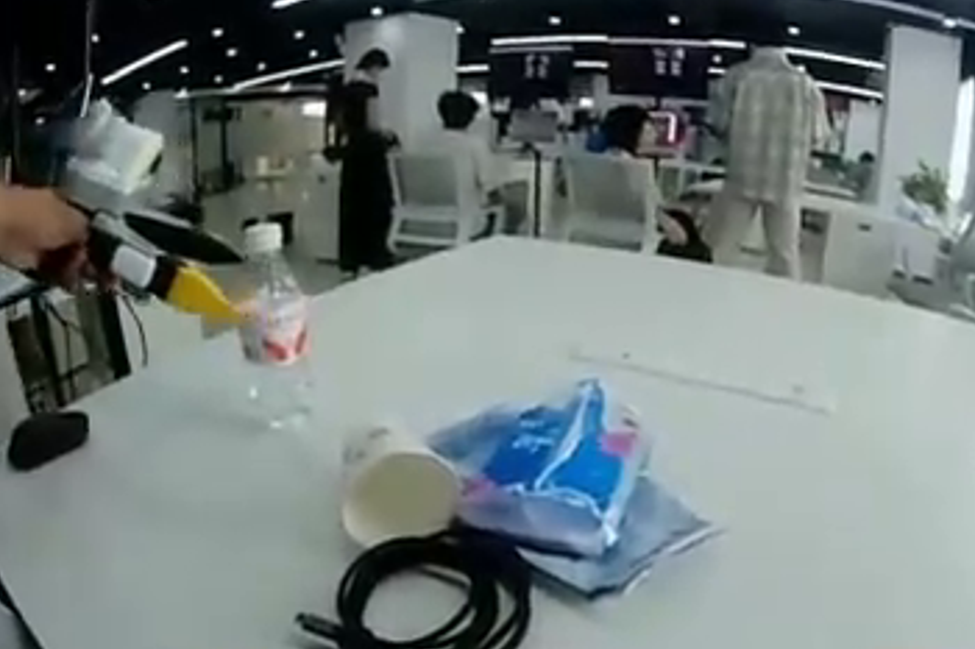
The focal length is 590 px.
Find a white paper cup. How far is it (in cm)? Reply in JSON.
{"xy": [399, 491], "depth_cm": 35.2}
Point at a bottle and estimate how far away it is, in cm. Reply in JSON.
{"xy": [274, 318], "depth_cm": 43.8}
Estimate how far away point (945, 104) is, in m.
4.091
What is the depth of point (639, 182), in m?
2.519
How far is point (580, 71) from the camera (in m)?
3.222
